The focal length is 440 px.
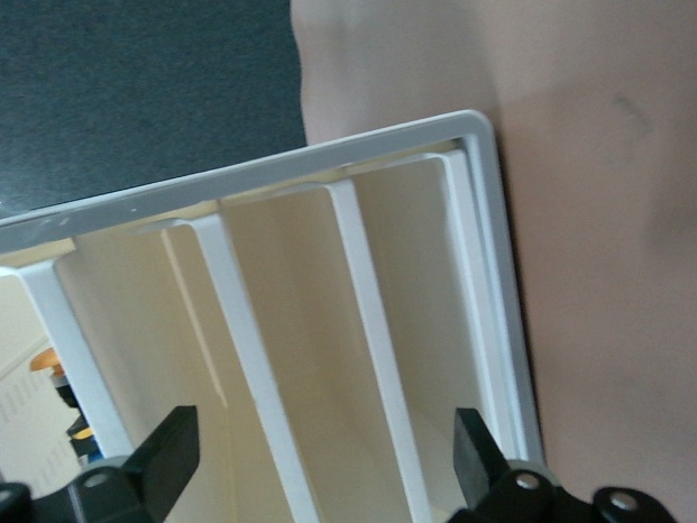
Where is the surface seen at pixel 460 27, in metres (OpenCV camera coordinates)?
(0.063, -0.131, 0.244)

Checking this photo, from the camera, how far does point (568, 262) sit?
212 mm

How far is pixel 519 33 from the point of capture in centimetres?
20.4

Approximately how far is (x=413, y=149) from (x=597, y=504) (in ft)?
0.58

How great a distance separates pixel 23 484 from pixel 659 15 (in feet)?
0.75

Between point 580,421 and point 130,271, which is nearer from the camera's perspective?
point 580,421

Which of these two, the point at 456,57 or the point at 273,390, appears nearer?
the point at 273,390

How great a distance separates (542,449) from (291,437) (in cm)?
17.0

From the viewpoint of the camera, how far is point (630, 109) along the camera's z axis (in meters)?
0.16

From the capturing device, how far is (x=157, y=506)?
12.0 cm

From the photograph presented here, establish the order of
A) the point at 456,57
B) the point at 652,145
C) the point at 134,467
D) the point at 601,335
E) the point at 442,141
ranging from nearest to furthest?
the point at 134,467, the point at 652,145, the point at 601,335, the point at 442,141, the point at 456,57

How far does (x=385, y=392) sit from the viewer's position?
0.798 feet

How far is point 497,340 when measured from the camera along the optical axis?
0.26m

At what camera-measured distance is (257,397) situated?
20.7cm

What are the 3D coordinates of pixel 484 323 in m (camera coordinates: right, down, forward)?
(0.081, 0.037, 0.258)

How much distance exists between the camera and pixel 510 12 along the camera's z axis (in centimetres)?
20.6

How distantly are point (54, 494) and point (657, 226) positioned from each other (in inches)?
8.30

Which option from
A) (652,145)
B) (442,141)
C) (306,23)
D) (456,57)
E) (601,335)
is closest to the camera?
(652,145)

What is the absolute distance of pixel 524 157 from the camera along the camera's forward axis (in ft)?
0.73

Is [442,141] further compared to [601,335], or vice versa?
[442,141]

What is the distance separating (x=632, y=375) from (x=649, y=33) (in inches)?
5.49

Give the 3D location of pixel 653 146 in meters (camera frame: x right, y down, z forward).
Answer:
(0.111, -0.042, 0.156)

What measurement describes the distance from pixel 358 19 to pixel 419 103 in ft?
0.39
